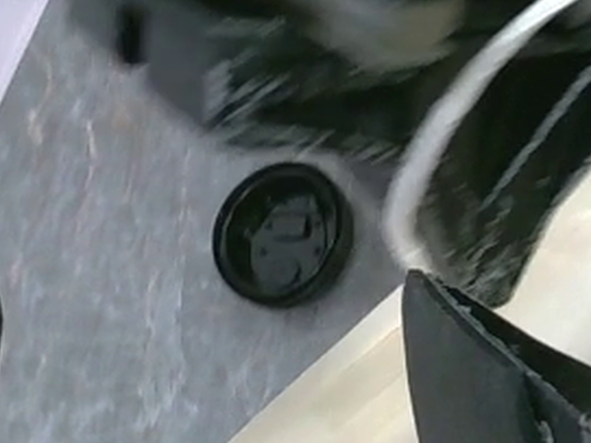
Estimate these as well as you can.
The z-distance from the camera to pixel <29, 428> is 22.8 in.
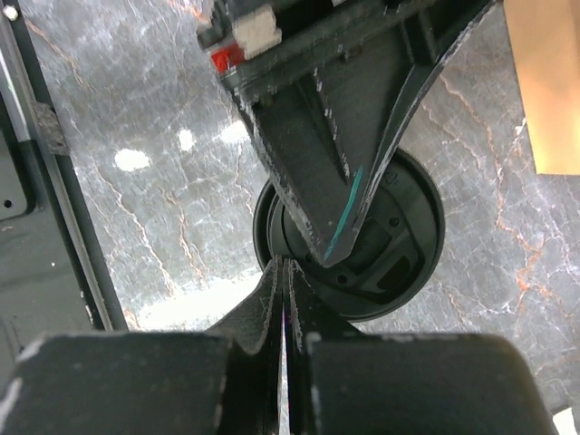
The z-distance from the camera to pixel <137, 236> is 10.5 in.
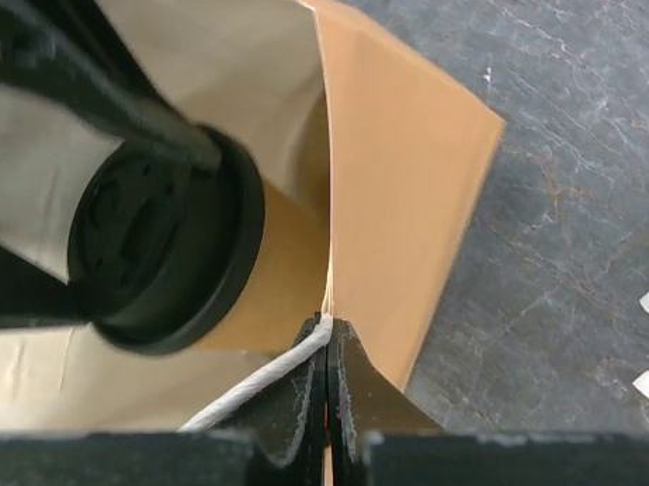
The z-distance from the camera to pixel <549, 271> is 16.0 in.
